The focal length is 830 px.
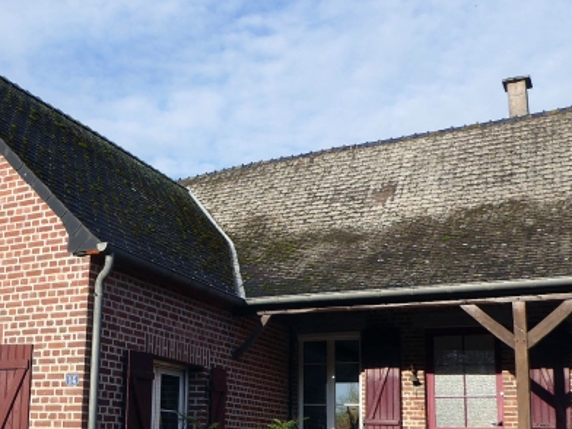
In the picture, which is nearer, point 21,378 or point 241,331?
point 21,378

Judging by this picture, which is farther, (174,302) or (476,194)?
(476,194)

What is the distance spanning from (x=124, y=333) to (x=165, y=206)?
383 centimetres

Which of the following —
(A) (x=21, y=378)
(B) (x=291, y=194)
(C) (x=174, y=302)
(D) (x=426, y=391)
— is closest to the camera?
(A) (x=21, y=378)

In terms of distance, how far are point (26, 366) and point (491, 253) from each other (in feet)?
18.0

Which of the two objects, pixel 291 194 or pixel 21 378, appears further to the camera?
pixel 291 194

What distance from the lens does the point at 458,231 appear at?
35.9 feet

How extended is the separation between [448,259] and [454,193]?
7.41 ft

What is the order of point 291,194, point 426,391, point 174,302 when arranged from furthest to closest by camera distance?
1. point 291,194
2. point 426,391
3. point 174,302

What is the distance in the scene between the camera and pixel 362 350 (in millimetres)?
11341

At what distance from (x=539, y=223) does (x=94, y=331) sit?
578cm

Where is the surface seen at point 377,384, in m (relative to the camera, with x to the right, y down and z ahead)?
(1.21, 2.27, 11.04)

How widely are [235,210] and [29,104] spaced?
12.9ft

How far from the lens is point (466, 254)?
1013cm

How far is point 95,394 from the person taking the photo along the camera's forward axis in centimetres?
762

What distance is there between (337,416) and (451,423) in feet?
5.12

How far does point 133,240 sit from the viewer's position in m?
8.98

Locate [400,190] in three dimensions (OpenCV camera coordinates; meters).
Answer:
(1.70, -0.35, 12.72)

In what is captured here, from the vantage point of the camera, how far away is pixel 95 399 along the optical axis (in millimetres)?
7617

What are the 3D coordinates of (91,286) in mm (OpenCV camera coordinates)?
(-1897, 700, 7911)

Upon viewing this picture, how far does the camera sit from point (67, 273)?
8.01m

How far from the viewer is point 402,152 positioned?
13981mm

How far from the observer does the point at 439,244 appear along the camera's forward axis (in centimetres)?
1064
